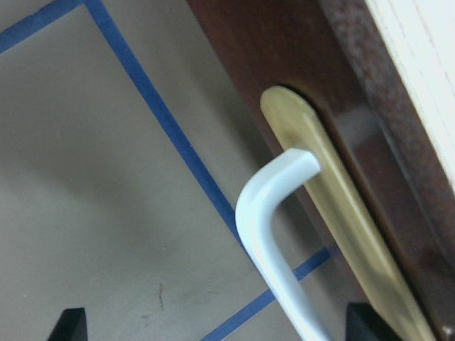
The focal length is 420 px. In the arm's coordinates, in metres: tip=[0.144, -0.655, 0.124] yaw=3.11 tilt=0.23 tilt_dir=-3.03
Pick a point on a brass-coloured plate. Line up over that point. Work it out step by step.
Brass-coloured plate: pixel (297, 128)
Going straight down, the gripper lands at: (156, 235)
Error right in the picture ≈ 0.029 m
Error up in the picture ≈ 0.070 m
Picture right, in the arm's axes = (cos(yaw), sin(yaw)) = (cos(3.11), sin(3.11)) = (-1.000, 0.032)
Picture up, in the arm's axes = (-sin(yaw), cos(yaw)) = (-0.032, -1.000)
Move = error right × picture right + error up × picture up = 0.029 × (-1.000, 0.032) + 0.070 × (-0.032, -1.000) = (-0.031, -0.069) m
New position = tip + move = (0.144, -0.655) + (-0.031, -0.069) = (0.113, -0.724) m
Length of the move = √((-0.031)² + (-0.069)²) = 0.076 m
Lined up before moving (within 0.02 m)? 0.076 ≥ 0.02, so no
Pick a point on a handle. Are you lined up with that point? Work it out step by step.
Handle: pixel (283, 175)
Going straight down, the gripper lands at: (156, 235)
Error right in the picture ≈ 0.023 m
Error up in the picture ≈ 0.054 m
Picture right, in the arm's axes = (cos(yaw), sin(yaw)) = (cos(3.11), sin(3.11)) = (-1.000, 0.032)
Picture up, in the arm's axes = (-sin(yaw), cos(yaw)) = (-0.032, -1.000)
Move = error right × picture right + error up × picture up = 0.023 × (-1.000, 0.032) + 0.054 × (-0.032, -1.000) = (-0.025, -0.053) m
New position = tip + move = (0.144, -0.655) + (-0.025, -0.053) = (0.119, -0.708) m
Length of the move = √((-0.025)² + (-0.053)²) = 0.059 m
Lined up (within 0.02 m)? 0.059 ≥ 0.02, so no
